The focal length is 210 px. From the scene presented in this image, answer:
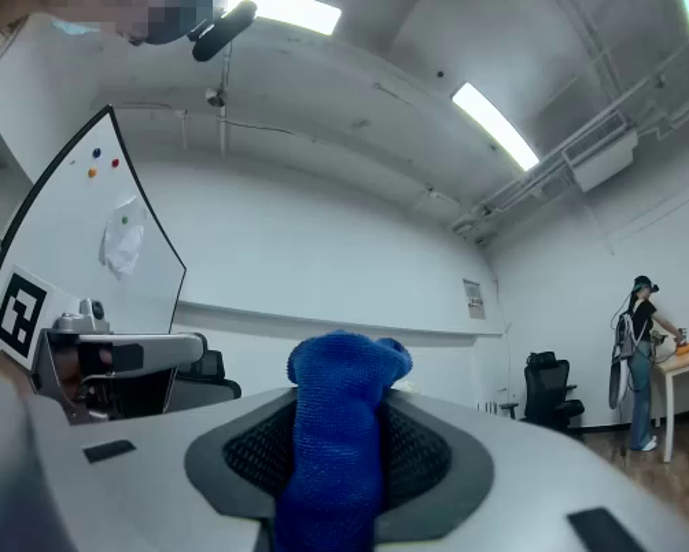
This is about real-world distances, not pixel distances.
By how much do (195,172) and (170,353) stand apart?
2.269 metres

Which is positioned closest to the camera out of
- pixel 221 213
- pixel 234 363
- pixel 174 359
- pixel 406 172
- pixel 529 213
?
pixel 174 359

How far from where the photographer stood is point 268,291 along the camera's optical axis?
59.30 inches

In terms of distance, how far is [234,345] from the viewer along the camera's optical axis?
1.381 metres

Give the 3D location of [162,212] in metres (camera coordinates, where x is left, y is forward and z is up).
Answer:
(1.518, 1.372, 0.556)

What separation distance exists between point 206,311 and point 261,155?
5.479 ft

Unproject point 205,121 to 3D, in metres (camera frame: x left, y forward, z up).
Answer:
(1.329, 1.514, 1.507)

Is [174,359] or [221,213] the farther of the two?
[221,213]

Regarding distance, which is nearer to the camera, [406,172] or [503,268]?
[406,172]

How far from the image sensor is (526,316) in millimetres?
2344

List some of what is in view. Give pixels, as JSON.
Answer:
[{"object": "white whiteboard", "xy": [114, 242]}]

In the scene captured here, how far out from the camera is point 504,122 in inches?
48.99

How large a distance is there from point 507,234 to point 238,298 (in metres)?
3.774

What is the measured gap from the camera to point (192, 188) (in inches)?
61.59

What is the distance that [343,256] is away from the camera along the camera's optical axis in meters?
1.924

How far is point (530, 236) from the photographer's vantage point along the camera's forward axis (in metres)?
2.449

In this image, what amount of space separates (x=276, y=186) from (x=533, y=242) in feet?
11.452

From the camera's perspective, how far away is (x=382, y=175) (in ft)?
7.350
